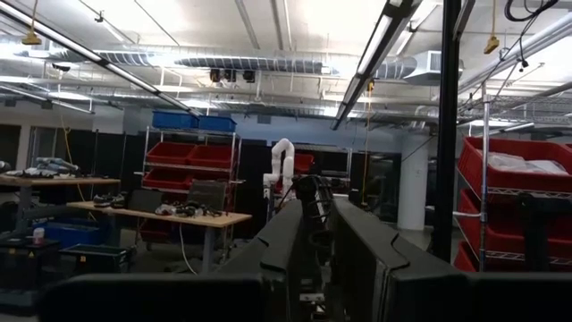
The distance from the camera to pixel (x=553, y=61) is 3.288 m.
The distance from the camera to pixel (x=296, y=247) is 0.073 m.
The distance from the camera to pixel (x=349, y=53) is 3.818 m.
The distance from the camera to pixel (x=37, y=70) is 4.522 m.
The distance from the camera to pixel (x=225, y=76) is 4.336 m.
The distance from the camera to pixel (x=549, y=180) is 1.466 m.
